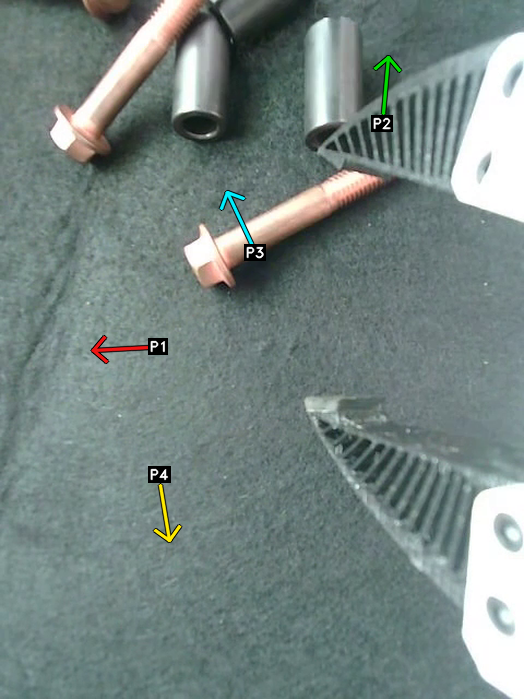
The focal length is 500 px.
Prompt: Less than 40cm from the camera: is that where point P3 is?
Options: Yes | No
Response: Yes

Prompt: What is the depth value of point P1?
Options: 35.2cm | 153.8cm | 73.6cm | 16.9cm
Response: 16.9cm

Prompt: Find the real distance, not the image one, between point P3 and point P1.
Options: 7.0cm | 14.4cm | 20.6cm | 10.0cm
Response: 7.0cm

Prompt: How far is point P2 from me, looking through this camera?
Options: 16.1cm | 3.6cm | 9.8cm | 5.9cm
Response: 16.1cm

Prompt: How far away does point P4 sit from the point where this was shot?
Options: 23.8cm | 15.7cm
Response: 15.7cm

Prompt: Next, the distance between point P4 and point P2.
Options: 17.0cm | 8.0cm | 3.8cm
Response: 17.0cm

